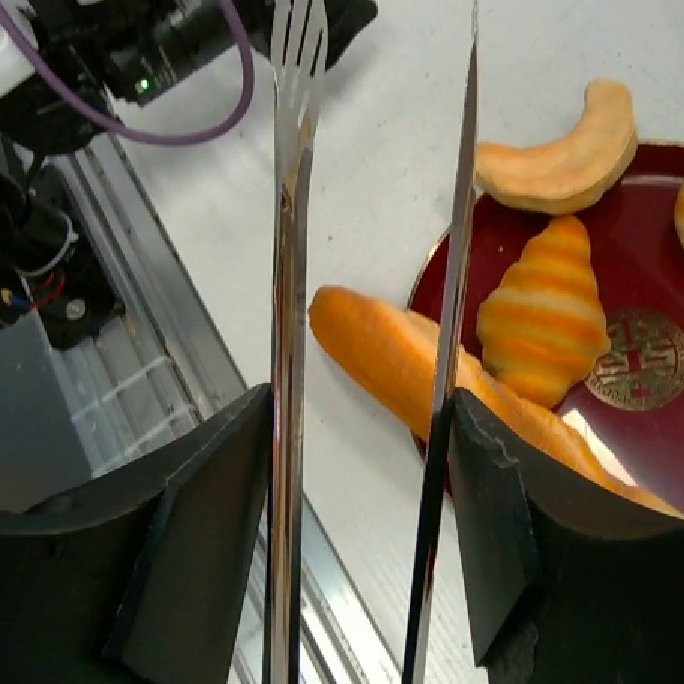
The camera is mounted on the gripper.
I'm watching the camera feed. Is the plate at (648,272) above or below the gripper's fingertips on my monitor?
above
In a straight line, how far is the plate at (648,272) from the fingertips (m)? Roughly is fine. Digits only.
0.32
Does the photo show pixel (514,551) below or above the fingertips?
below
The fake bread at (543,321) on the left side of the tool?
no
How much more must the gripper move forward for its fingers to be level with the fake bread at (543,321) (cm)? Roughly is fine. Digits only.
15
